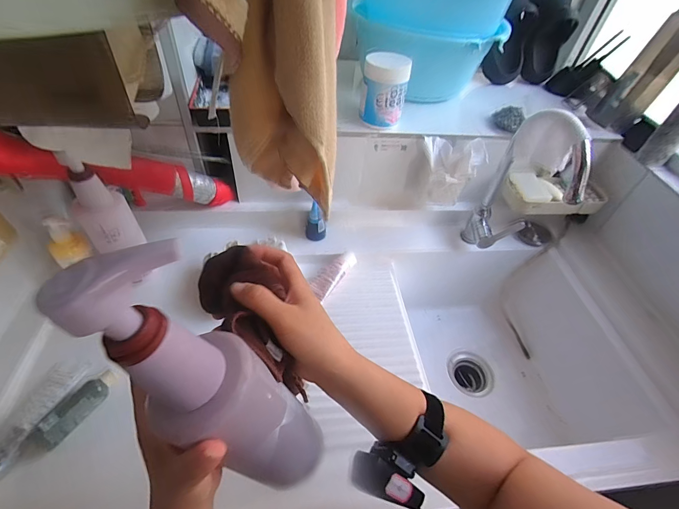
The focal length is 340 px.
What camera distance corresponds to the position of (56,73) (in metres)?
0.256

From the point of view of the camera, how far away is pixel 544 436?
754mm

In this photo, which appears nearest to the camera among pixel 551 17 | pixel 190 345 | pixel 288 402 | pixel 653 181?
pixel 190 345

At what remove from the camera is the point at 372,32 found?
763 mm

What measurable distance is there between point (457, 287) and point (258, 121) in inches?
28.56

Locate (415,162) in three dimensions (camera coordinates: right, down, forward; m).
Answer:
(0.167, -0.203, 0.757)

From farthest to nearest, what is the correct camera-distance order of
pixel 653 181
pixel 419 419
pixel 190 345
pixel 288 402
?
pixel 653 181 > pixel 419 419 > pixel 288 402 > pixel 190 345

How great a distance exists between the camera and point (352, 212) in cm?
80.5

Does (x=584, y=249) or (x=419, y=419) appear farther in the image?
(x=584, y=249)

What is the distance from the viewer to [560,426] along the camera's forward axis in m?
0.741

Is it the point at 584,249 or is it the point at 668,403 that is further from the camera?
the point at 584,249

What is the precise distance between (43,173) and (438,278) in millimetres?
815

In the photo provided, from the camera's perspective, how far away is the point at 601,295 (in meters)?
0.717

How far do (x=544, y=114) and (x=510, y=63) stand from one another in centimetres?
40.1

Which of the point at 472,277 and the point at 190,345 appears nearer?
the point at 190,345

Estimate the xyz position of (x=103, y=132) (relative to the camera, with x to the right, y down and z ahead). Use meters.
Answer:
(-0.230, -0.119, 0.335)

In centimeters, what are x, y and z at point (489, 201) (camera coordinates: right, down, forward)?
(32.2, -11.5, 74.1)

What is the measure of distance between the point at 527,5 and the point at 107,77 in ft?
3.128

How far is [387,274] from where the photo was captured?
0.752m

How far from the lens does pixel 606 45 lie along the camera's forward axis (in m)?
0.808

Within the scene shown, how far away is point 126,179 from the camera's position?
69.0cm

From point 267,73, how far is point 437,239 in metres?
0.666

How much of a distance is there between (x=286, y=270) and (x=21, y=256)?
23.10 inches
